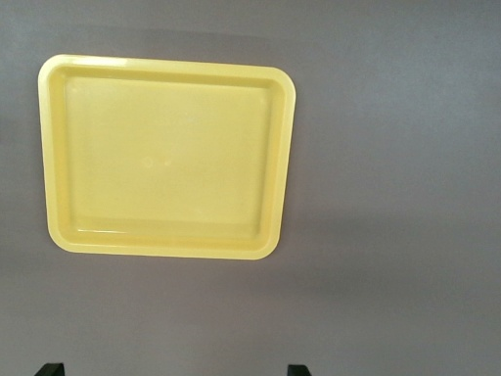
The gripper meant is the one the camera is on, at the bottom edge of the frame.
how much do i slide the jaws over and up or down so they're lined up on the yellow tray located at (x=163, y=65)
a) 3.8 cm to the left; 23.8 cm down
b) 3.8 cm to the right; 23.8 cm down
c) 3.8 cm to the left; 23.8 cm up
d) 3.8 cm to the right; 23.8 cm up

c) 3.8 cm to the left; 23.8 cm up

Would the gripper still be short of the yellow tray located at (x=163, y=65) after advancing 80 cm in the direction it points?
a) Yes
b) No

b) No

